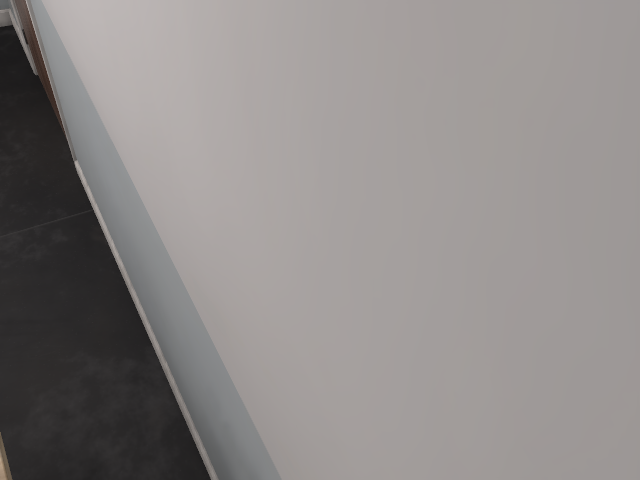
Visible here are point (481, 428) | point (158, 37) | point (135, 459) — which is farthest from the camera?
point (135, 459)

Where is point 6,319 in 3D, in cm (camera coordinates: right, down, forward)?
(-127.0, 32.2, 215.1)

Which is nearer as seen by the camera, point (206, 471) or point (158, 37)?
point (158, 37)

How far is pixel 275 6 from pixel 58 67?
5.895ft

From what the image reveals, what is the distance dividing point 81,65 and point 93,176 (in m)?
0.837

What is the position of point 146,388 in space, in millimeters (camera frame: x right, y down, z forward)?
(-675, 578, 2067)

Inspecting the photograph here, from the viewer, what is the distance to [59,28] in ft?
4.887

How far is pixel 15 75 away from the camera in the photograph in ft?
9.938

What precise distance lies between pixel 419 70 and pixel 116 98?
94.3cm

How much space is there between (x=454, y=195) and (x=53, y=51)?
6.417ft

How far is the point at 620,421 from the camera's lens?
236 millimetres

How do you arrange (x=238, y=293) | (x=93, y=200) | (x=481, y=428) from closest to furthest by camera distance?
(x=481, y=428)
(x=238, y=293)
(x=93, y=200)

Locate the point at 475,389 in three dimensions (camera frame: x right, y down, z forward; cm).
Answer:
(9.5, 9.1, 32.4)

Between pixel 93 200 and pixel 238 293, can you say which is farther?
pixel 93 200

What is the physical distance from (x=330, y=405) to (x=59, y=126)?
2785mm

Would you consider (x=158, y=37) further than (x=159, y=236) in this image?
No

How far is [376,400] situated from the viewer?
45.8cm

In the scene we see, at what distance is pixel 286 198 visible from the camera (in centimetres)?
48.2

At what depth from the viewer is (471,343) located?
0.312 meters

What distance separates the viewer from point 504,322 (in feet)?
0.922

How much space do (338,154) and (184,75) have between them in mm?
332

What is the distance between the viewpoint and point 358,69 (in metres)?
0.319

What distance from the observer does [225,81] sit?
0.516 metres
